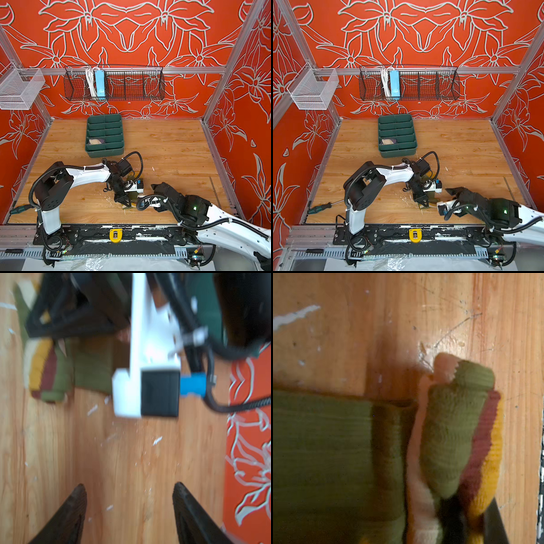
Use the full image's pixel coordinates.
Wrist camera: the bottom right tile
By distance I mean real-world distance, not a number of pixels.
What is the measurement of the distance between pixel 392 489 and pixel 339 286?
0.269ft

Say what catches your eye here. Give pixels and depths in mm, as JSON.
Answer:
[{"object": "olive green sock", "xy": [275, 447], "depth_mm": 88}]

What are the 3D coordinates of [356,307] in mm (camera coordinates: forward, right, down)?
(95, -21, -41)

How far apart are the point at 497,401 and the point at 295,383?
0.078 meters

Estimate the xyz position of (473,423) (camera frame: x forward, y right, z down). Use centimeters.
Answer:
(6.9, 2.3, 0.5)

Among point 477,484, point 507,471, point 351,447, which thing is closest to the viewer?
point 477,484

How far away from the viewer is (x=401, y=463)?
91 millimetres

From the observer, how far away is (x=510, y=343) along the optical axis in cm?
11.5

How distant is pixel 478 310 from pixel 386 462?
9.0 cm

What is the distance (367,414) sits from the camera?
0.093 m

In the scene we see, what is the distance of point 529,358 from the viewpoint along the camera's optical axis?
12.0cm

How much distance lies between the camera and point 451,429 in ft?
0.221

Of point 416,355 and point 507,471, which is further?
point 507,471

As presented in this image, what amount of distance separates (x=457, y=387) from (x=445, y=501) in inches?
1.63

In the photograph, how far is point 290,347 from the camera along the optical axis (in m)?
0.092

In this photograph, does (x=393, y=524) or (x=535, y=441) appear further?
(x=535, y=441)

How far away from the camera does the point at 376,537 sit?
0.095 meters

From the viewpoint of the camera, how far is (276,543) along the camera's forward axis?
0.092 meters
